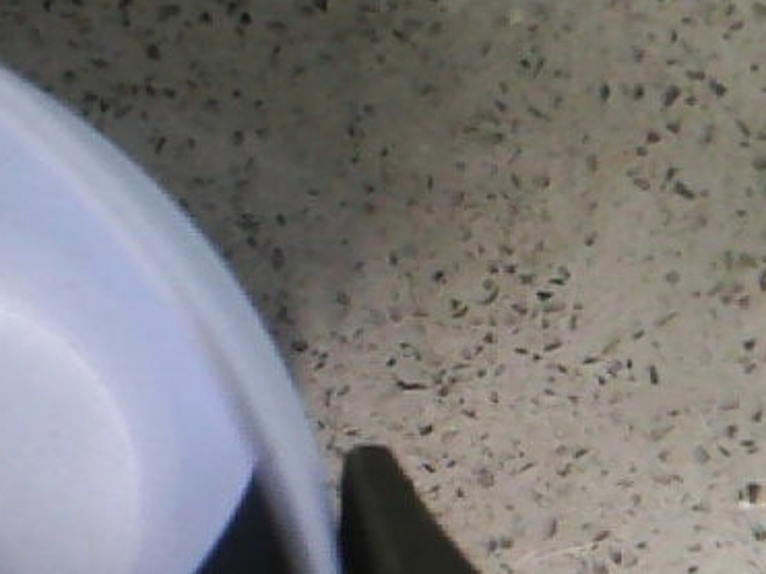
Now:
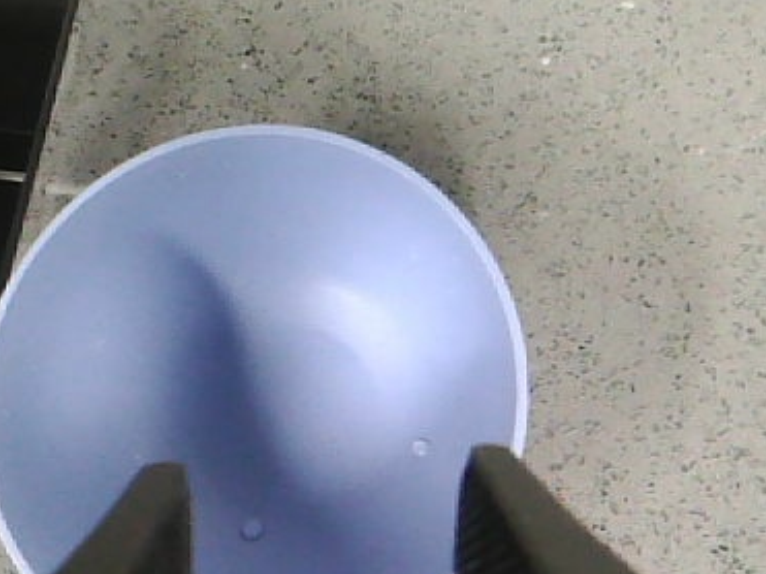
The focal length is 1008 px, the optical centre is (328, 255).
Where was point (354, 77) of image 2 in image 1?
out of view
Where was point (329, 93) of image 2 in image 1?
out of view
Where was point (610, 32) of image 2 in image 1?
out of view
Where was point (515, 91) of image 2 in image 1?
out of view
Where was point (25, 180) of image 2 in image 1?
out of view
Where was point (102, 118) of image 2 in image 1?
out of view
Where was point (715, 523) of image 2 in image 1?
out of view
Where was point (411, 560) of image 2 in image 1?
out of view
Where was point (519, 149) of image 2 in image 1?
out of view
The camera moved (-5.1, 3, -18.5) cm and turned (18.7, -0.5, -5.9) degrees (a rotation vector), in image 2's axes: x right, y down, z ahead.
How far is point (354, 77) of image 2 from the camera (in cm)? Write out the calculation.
Match in image 1: out of view, so can't triangulate
Depth ≈ 37.3 cm
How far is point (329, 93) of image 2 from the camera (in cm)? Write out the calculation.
Match in image 1: out of view, so can't triangulate
Depth ≈ 37.2 cm
